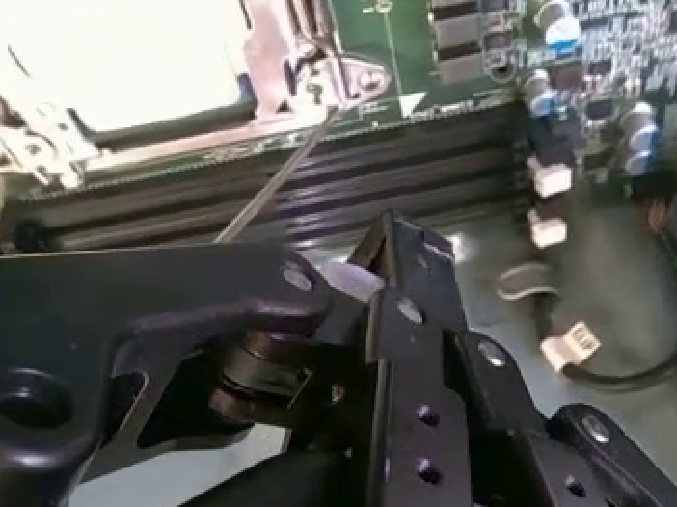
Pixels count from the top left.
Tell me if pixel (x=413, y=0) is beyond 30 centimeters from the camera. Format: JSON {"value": false}
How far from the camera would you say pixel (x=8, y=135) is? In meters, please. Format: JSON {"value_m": 0.185}
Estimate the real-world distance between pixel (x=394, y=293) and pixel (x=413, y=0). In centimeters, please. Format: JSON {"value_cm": 8.0}
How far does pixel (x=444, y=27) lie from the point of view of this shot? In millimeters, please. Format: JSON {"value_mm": 167}
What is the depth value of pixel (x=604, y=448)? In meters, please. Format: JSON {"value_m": 0.107}
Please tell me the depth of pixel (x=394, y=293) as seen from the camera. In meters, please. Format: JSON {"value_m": 0.118}
